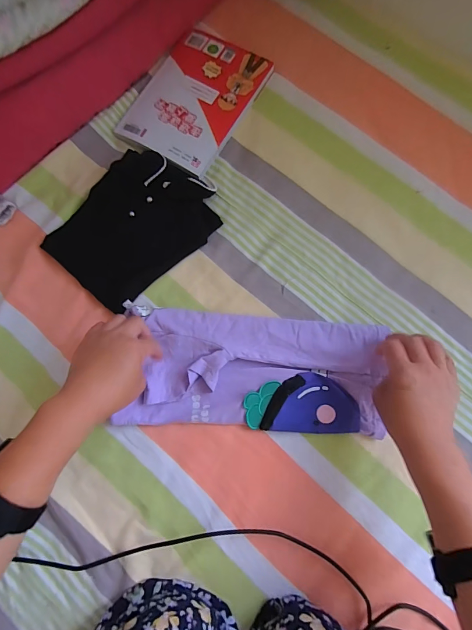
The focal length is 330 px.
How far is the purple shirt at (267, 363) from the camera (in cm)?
45.7
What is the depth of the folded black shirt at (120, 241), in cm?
49.3
